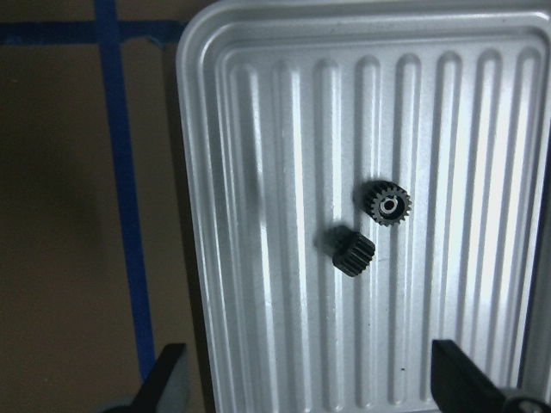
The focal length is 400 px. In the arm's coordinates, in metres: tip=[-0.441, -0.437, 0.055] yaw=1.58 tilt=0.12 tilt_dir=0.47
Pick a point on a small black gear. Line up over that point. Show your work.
Small black gear: at (385, 201)
Going straight down, the gripper lands at: (292, 284)
Error right in the picture ≈ 0.048 m
Error up in the picture ≈ 0.048 m
Picture right, in the arm's axes = (cos(yaw), sin(yaw)) = (cos(1.58), sin(1.58)) = (-0.009, 1.000)
Picture up, in the arm's axes = (-sin(yaw), cos(yaw)) = (-1.000, -0.009)
Move = error right * picture right + error up * picture up = 0.048 * (-0.009, 1.000) + 0.048 * (-1.000, -0.009) = (-0.048, 0.048) m
Target = tip + move = (-0.441, -0.437) + (-0.048, 0.048) = (-0.489, -0.389) m
Length of the move = sqrt((-0.048)^2 + 0.048^2) = 0.068 m
Lined up before the move (within 0.02 m)? 0.068 >= 0.02, so no
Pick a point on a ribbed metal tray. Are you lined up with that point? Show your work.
Ribbed metal tray: at (312, 99)
Going straight down, the gripper lands at: (292, 284)
Error right in the picture ≈ 0.012 m
Error up in the picture ≈ 0.100 m
Picture right, in the arm's axes = (cos(yaw), sin(yaw)) = (cos(1.58), sin(1.58)) = (-0.009, 1.000)
Picture up, in the arm's axes = (-sin(yaw), cos(yaw)) = (-1.000, -0.009)
Move = error right * picture right + error up * picture up = 0.012 * (-0.009, 1.000) + 0.100 * (-1.000, -0.009) = (-0.100, 0.011) m
Target = tip + move = (-0.441, -0.437) + (-0.100, 0.011) = (-0.541, -0.426) m
Length of the move = sqrt((-0.100)^2 + 0.011^2) = 0.101 m
Lined up (within 0.02 m)? 0.101 >= 0.02, so no
